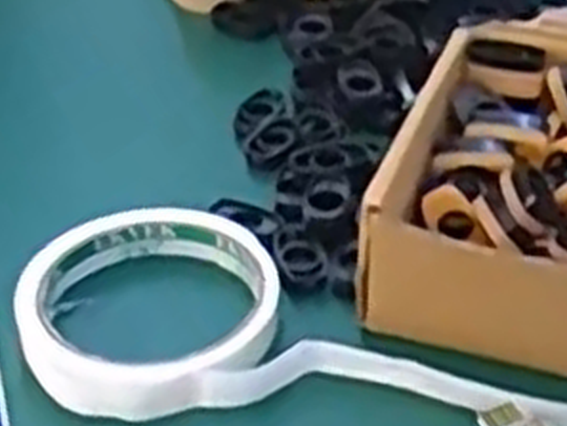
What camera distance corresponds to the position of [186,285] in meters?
0.50

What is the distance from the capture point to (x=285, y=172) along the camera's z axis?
1.745 ft

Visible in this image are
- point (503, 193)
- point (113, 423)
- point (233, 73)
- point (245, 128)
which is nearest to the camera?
point (113, 423)

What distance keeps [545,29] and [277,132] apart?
121 mm

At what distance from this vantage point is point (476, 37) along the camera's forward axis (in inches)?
20.63

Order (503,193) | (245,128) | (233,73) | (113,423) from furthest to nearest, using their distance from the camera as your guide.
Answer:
1. (233,73)
2. (245,128)
3. (503,193)
4. (113,423)

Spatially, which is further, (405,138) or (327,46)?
(327,46)

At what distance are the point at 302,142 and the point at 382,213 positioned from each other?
0.359ft

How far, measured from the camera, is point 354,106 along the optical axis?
22.44 inches

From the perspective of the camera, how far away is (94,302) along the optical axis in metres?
0.49

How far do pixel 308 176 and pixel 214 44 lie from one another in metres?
0.16

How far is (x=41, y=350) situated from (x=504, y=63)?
0.22 m

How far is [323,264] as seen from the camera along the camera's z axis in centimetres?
49.3

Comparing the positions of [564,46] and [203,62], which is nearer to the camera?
[564,46]

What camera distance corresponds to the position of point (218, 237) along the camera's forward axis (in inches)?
19.46

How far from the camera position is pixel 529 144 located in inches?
19.76

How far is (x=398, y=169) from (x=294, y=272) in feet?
0.20

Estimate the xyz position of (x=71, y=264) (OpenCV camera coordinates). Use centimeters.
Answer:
(-7.9, 1.9, 48.7)

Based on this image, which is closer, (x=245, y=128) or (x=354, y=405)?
(x=354, y=405)

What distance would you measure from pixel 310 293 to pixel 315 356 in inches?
1.77

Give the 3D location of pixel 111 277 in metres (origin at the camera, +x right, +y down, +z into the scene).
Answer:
(-0.065, 0.025, 0.496)

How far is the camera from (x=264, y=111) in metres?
0.57

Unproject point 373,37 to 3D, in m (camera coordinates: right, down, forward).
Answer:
(0.042, -0.083, 0.608)
